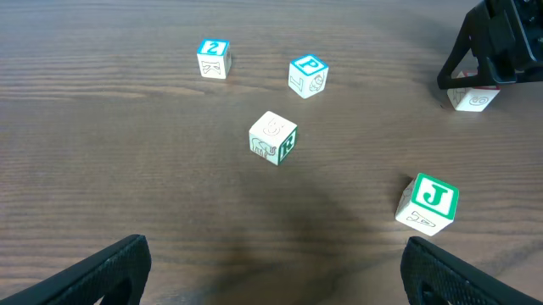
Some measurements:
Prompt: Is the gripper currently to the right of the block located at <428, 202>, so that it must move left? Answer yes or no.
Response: No.

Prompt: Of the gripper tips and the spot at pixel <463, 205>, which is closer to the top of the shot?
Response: The spot at pixel <463, 205> is closer to the top edge than the gripper tips.

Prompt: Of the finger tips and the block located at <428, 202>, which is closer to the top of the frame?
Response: The block located at <428, 202> is nearer the top of the frame than the finger tips.

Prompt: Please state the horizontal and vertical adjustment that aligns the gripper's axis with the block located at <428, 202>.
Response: Move the gripper 4.3 inches to the right and 1.7 inches down.

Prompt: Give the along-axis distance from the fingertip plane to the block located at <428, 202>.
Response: Still 3.5 inches.

